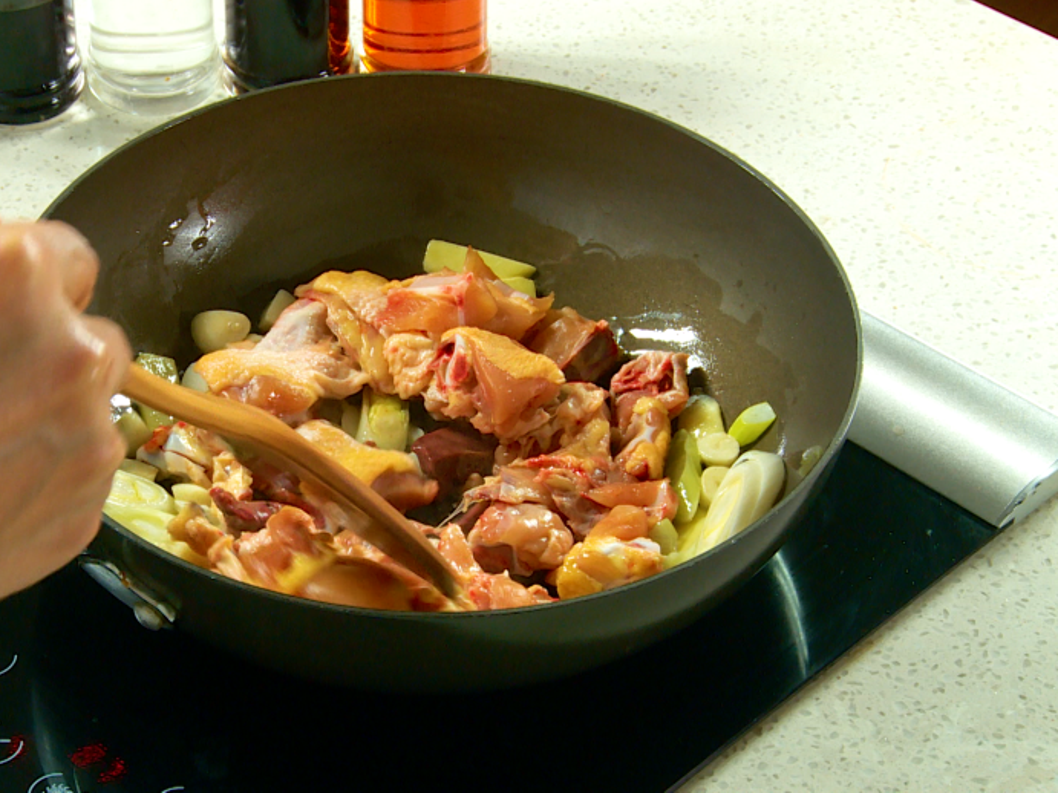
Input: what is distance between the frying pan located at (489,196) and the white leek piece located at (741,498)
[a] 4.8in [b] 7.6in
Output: b
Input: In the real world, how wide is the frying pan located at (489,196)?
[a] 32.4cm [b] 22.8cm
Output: a
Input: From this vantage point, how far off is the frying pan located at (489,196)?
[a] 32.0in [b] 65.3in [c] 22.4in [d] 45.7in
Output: a
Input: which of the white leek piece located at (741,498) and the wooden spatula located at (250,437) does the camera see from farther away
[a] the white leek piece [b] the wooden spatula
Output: a
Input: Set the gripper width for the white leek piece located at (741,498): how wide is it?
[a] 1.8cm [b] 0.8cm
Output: a
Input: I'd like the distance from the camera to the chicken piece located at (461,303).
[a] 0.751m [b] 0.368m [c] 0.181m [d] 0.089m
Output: a
